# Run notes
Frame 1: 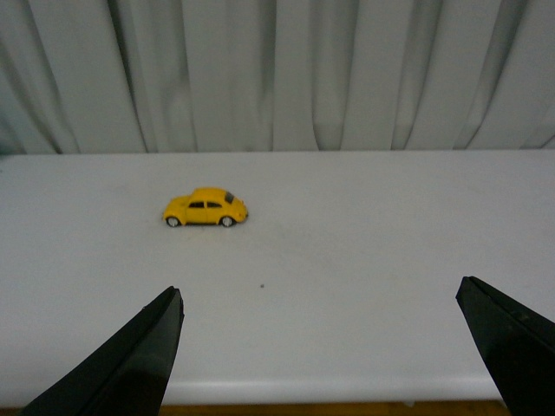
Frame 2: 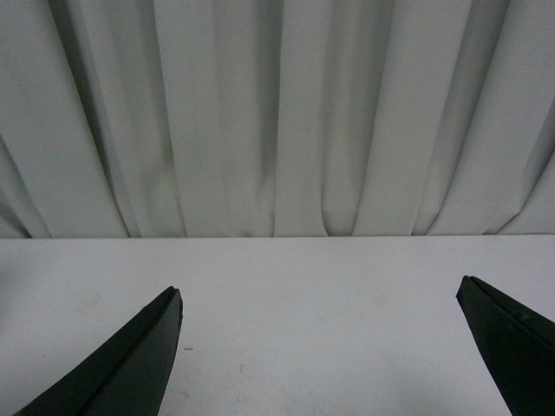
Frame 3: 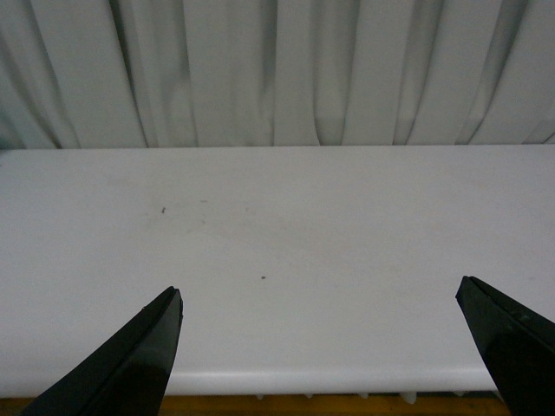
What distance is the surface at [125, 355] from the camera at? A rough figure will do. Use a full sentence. The camera sees the surface at [125, 355] at a depth of 0.07 metres.
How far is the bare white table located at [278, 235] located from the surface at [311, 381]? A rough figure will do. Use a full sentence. The distance from the bare white table located at [278, 235] to the surface at [311, 381] is 0.21 metres.
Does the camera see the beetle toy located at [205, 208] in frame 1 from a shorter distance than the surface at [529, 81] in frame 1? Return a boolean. True
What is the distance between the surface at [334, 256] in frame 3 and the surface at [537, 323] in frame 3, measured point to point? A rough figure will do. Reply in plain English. Straight-line distance, the surface at [334, 256] in frame 3 to the surface at [537, 323] in frame 3: 0.37 metres.
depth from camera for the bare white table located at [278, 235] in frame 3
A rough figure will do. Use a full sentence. Looking through the camera, the bare white table located at [278, 235] in frame 3 is about 0.48 metres away.
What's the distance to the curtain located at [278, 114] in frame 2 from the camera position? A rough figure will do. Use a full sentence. The z-distance from the camera to the curtain located at [278, 114] in frame 2 is 0.44 metres.
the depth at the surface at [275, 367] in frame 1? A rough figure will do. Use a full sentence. In camera coordinates, the surface at [275, 367] in frame 1 has a depth of 0.35 metres.
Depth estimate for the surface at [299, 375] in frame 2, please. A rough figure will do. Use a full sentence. The surface at [299, 375] in frame 2 sits 0.36 metres from the camera.
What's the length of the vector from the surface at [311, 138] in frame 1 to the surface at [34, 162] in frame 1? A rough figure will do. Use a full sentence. The straight-line distance between the surface at [311, 138] in frame 1 and the surface at [34, 162] in frame 1 is 0.58 metres.
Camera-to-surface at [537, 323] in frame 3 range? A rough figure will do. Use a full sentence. Looking through the camera, the surface at [537, 323] in frame 3 is about 0.08 metres away.
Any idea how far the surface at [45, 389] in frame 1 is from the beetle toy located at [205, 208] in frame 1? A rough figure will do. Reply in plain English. Straight-line distance, the surface at [45, 389] in frame 1 to the beetle toy located at [205, 208] in frame 1: 0.26 metres.
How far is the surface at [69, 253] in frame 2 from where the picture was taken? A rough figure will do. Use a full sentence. The surface at [69, 253] in frame 2 is at a depth of 0.54 metres.
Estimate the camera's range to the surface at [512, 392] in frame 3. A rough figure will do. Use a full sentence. The estimated depth of the surface at [512, 392] in frame 3 from the camera is 0.08 metres.
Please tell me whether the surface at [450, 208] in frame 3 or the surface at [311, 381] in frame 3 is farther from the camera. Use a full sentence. Of the surface at [450, 208] in frame 3 and the surface at [311, 381] in frame 3, the one with the larger depth is the surface at [450, 208] in frame 3.
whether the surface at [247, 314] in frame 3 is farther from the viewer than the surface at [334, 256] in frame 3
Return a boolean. False
